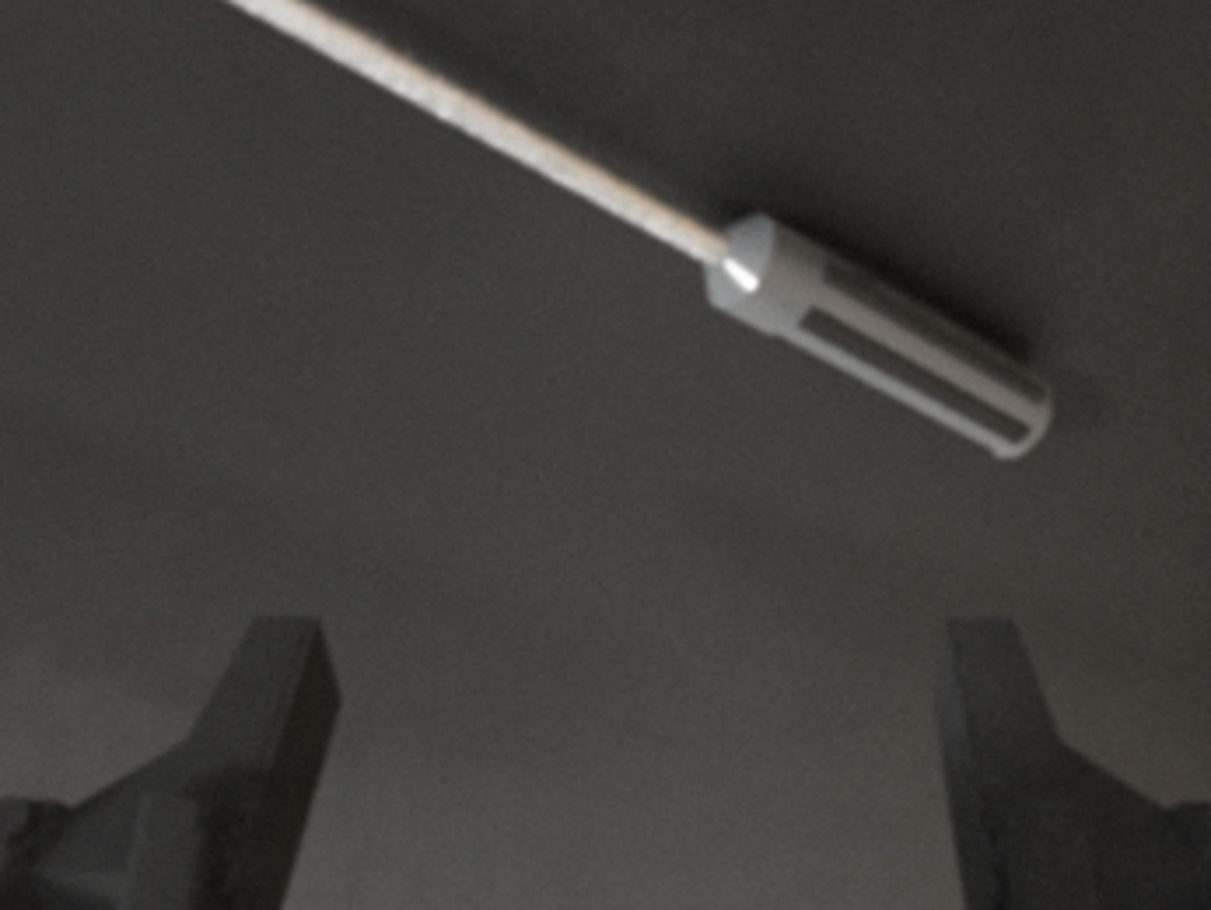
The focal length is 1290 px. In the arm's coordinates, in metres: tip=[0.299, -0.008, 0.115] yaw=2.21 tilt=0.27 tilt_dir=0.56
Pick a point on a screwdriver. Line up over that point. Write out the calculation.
Screwdriver: at (740, 257)
Going straight down, the gripper lands at: (654, 363)
Error right in the image: about 0.010 m
Error up in the image: about 0.031 m
Image right, in the arm's axes = (cos(yaw), sin(yaw)) = (cos(2.21), sin(2.21)) = (-0.597, 0.803)
Image up, in the arm's axes = (-sin(yaw), cos(yaw)) = (-0.803, -0.597)
Move = error right * image right + error up * image up = 0.010 * (-0.597, 0.803) + 0.031 * (-0.803, -0.597) = (-0.031, -0.010) m
Goal = tip + move = (0.299, -0.008) + (-0.031, -0.010) = (0.268, -0.018) m
Distance to move = sqrt((-0.031)^2 + (-0.010)^2) = 0.033 m
Lined up before moving (within 0.02 m)? 0.033 >= 0.02, so no
